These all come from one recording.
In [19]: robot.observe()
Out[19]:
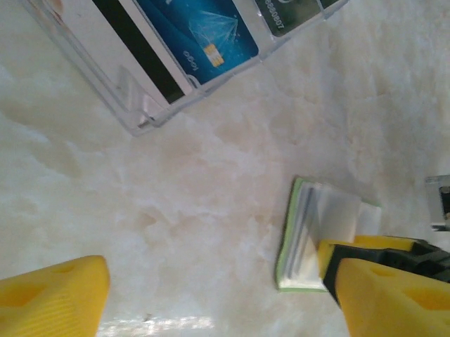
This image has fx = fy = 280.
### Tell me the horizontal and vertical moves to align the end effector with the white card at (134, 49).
Go 4.5 cm to the left and 6.6 cm up.

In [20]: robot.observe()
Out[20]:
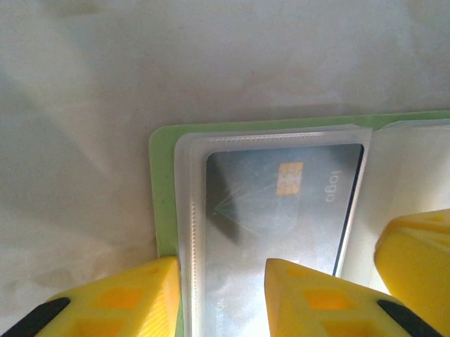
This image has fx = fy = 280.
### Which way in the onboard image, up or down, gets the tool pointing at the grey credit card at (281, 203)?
That's a move up.

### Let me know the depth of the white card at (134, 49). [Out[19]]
13.7 cm or so.

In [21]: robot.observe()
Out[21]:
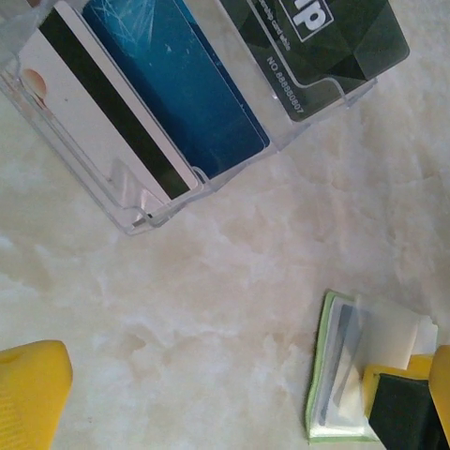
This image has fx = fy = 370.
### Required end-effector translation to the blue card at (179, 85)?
I'd say 2.9 cm to the left, 5.9 cm up and 9.0 cm forward.

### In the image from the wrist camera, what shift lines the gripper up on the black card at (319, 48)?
Just 2.8 cm to the right and 7.2 cm up.

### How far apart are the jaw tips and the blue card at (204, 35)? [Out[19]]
Roughly 11.3 cm.

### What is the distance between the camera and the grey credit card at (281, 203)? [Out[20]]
About 10.1 cm.

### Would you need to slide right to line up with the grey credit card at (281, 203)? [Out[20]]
yep

